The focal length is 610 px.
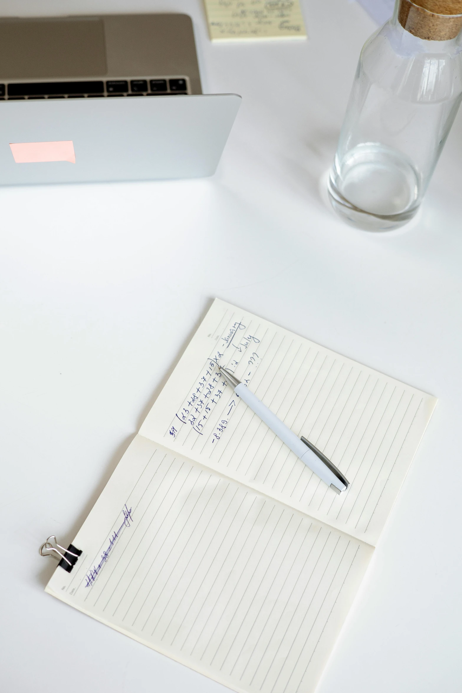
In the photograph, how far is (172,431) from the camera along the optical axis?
2.07 feet

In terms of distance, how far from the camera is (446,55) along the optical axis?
0.67 m

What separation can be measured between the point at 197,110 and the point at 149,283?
0.66ft

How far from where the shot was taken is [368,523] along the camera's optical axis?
60cm

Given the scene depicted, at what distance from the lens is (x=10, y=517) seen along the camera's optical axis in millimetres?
586

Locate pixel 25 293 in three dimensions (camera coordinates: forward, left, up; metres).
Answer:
(0.70, 0.24, 0.06)

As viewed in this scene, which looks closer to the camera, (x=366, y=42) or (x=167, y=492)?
(x=167, y=492)

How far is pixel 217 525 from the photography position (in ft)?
1.94

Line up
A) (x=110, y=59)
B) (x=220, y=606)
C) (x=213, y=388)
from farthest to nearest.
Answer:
(x=110, y=59), (x=213, y=388), (x=220, y=606)

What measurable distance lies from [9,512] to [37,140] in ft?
1.31

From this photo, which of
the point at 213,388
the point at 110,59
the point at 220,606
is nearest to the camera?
the point at 220,606

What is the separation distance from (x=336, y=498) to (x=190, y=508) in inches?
5.8

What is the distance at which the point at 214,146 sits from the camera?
2.41 ft

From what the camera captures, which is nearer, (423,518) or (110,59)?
(423,518)

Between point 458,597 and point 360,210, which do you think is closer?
point 458,597

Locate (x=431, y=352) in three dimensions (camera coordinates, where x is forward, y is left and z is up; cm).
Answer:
(71, -23, -1)

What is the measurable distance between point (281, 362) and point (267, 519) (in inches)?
6.8

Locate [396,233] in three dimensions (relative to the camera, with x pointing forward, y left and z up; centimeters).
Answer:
(79, -22, 15)

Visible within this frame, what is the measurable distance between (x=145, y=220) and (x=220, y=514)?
14.9 inches

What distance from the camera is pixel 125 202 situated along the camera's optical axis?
774mm

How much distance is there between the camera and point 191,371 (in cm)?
66

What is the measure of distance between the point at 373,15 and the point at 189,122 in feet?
1.56

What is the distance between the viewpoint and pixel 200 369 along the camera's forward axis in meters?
0.67
